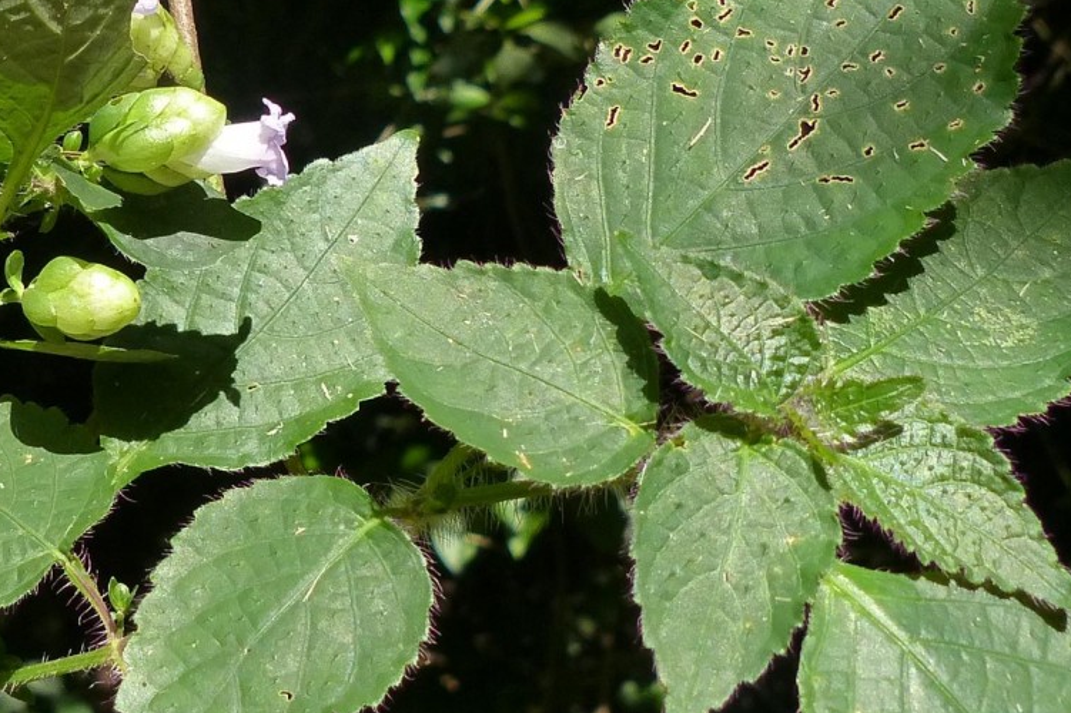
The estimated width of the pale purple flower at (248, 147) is 11 mm.
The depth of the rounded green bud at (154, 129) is 239 mm.
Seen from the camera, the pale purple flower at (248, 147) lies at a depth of 254 mm.
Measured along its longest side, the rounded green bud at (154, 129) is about 20 mm.
